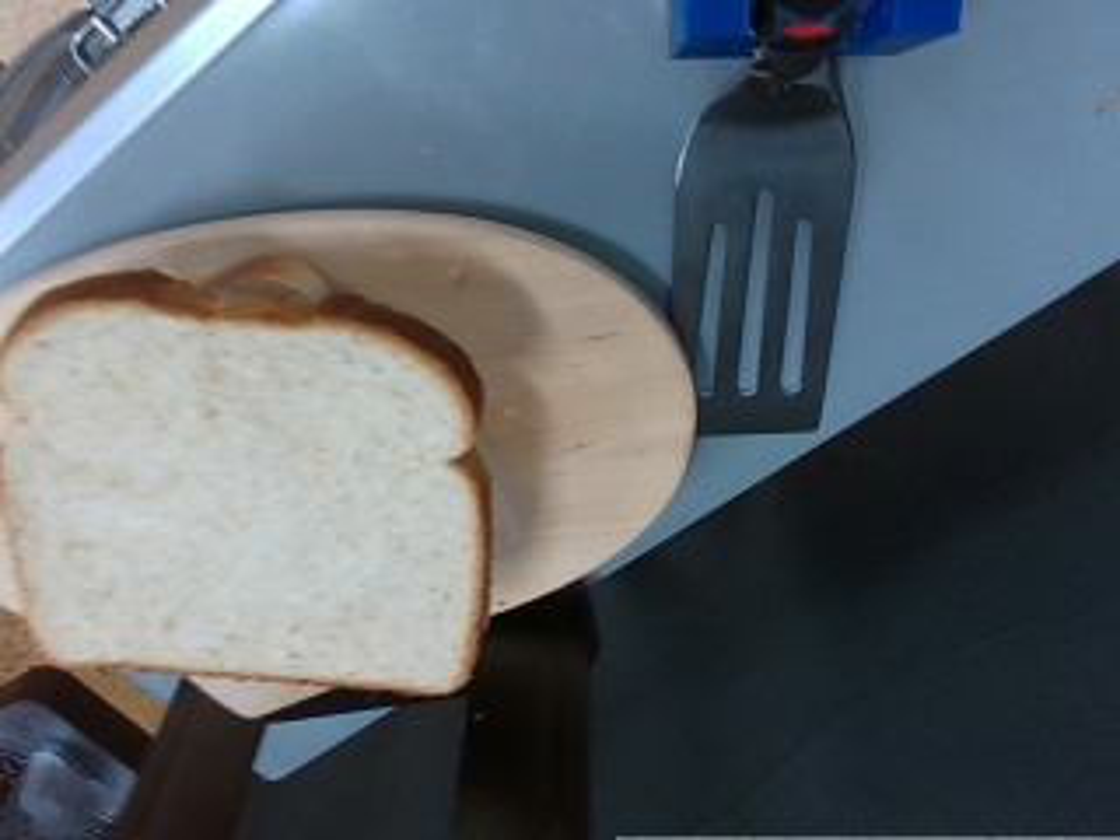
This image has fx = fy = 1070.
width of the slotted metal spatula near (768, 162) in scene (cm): 4.1
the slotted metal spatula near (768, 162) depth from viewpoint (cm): 25.1
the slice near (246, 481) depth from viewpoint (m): 0.228
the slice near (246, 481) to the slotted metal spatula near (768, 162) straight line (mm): 138
